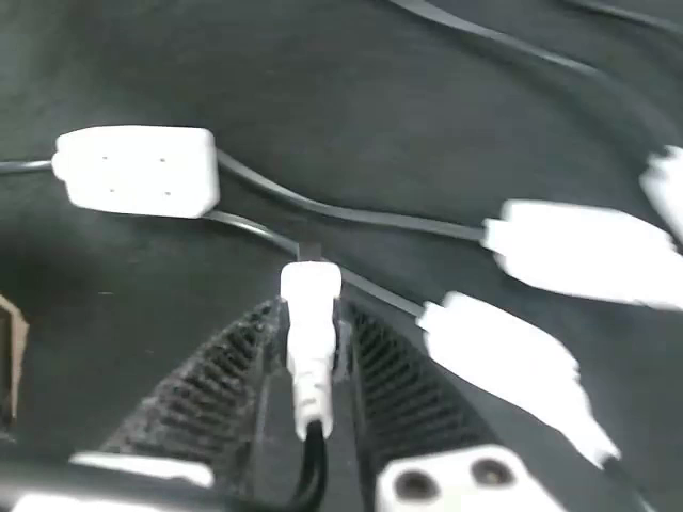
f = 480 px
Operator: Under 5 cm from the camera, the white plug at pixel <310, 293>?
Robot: nope
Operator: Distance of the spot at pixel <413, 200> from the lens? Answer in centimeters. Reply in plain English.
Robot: The spot at pixel <413, 200> lies at roughly 19.3 cm from the camera.
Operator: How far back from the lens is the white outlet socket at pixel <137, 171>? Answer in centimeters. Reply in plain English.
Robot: From where the picture was taken, the white outlet socket at pixel <137, 171> is about 17.6 cm away.
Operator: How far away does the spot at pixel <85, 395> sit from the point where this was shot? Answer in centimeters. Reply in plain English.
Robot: The distance from the camera to the spot at pixel <85, 395> is 22.7 cm.
